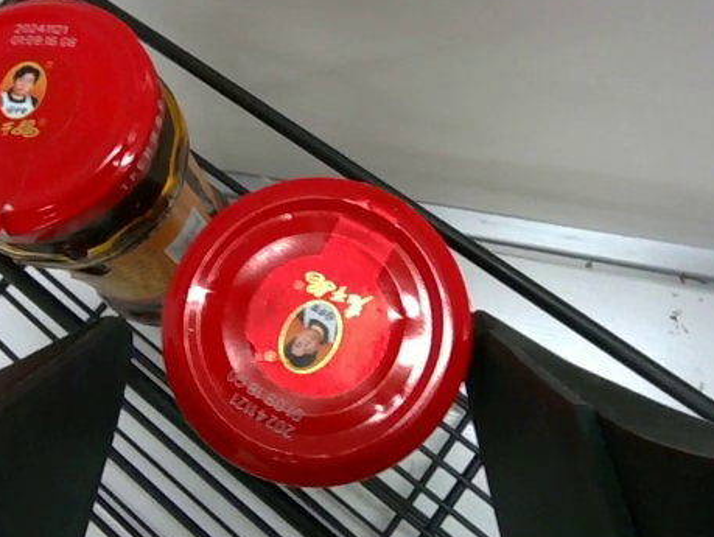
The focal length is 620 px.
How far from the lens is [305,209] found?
0.443 feet

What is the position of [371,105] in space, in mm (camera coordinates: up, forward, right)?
(92, 345, 8)

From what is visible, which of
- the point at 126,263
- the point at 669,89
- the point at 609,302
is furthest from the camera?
the point at 609,302

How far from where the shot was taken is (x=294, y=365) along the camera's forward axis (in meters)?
0.127

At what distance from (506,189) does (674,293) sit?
0.131 meters

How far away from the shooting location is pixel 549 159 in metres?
0.367

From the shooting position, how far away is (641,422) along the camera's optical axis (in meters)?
0.083

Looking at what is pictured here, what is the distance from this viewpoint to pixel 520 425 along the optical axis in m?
0.111

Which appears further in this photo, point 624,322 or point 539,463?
point 624,322

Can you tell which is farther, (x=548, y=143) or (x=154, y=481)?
(x=154, y=481)

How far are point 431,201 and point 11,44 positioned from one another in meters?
0.329

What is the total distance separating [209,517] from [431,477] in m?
0.138

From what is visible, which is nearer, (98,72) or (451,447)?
(98,72)

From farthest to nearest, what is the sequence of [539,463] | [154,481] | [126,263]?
[154,481]
[126,263]
[539,463]

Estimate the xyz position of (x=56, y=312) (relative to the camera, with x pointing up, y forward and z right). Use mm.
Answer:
(-12, 163, -82)

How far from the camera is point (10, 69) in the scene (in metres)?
0.145

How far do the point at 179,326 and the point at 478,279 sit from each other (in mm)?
313

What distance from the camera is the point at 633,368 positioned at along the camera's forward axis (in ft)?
0.522

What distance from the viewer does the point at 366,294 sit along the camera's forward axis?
0.130m

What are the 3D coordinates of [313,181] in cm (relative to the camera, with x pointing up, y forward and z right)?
(2.0, 13.9, -1.0)

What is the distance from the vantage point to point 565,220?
1.424 feet

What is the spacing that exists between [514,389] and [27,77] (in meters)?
0.133
